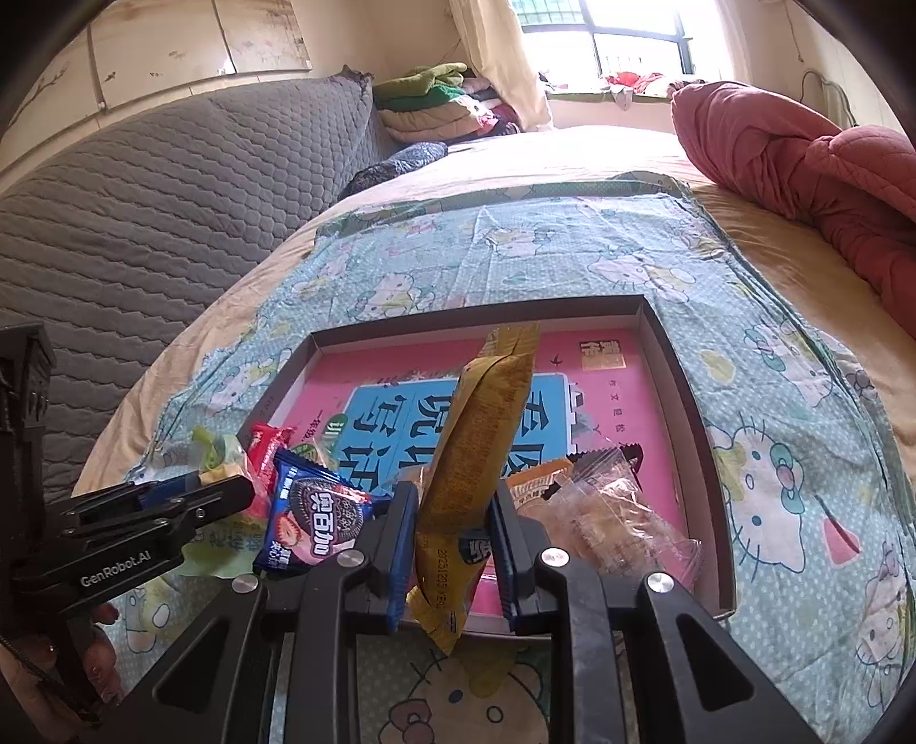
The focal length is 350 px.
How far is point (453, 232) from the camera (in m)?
0.48
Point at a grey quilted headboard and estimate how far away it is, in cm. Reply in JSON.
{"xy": [246, 184], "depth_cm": 67.3}
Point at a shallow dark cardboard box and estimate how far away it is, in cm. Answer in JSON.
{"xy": [622, 311], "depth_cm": 24.5}
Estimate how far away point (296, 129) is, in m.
0.82
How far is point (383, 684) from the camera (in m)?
0.12
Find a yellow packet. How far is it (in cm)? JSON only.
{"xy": [494, 383], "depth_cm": 10.6}
